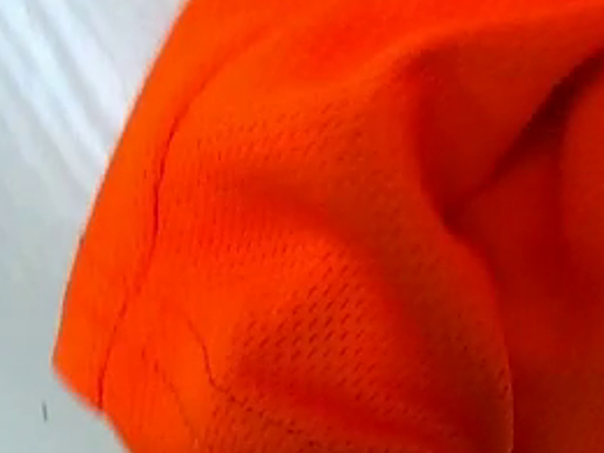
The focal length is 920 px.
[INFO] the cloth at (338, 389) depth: 10.9 centimetres.
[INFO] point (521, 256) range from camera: 12.8 centimetres.
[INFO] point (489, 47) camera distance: 11.2 centimetres.
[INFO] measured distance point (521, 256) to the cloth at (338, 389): 3.6 centimetres.
